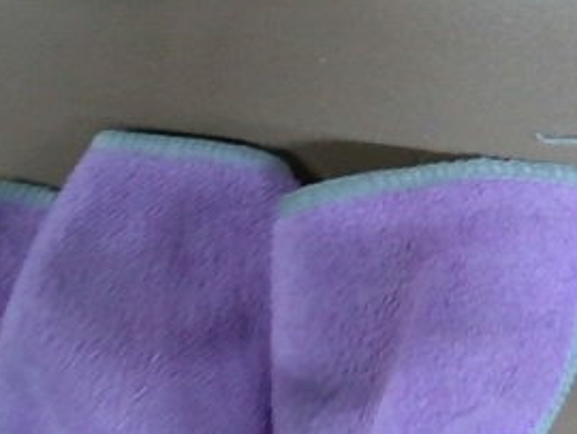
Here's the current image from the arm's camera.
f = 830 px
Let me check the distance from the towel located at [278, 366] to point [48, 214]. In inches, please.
Approximately 2.9in.

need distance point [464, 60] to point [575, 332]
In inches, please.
Approximately 3.2in.

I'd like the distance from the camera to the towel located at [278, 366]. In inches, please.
Approximately 8.1in.

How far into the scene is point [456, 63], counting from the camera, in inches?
Approximately 8.1in.

